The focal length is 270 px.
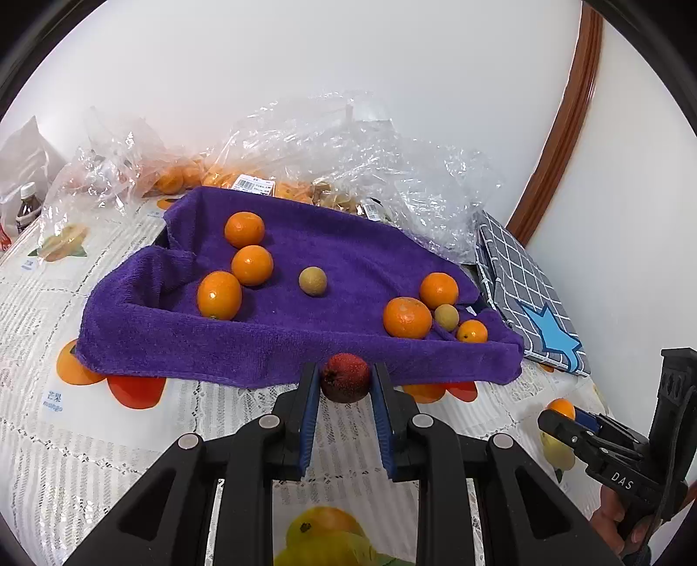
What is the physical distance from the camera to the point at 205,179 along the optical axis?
12.59 inches

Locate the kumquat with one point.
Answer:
(561, 408)

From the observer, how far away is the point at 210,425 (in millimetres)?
122

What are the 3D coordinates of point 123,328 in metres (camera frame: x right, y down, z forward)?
(-0.122, 0.015, 0.111)

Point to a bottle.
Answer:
[27,205]

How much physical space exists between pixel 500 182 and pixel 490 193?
25 millimetres

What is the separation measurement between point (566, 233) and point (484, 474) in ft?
2.30

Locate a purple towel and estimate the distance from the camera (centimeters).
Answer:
(305, 344), 14.8 centimeters

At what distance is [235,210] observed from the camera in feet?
0.89

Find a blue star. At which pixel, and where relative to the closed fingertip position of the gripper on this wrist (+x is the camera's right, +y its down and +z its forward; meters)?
(555, 334), offset (0.341, 0.017, 0.202)

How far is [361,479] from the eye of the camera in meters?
0.13

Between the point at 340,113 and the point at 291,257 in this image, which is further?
the point at 340,113

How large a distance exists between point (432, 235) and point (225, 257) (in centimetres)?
27.6

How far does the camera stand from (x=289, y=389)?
0.520 ft

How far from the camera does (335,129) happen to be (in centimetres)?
36.7

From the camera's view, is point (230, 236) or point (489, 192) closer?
point (230, 236)

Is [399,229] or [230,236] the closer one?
[230,236]

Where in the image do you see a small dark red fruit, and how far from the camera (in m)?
(345,378), 0.114 m

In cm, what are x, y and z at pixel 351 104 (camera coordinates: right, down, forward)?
(1.0, -26.2, 28.6)

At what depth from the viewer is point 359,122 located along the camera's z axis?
0.39 meters

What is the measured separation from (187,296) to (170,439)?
10.9cm

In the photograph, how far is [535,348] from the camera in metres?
0.27
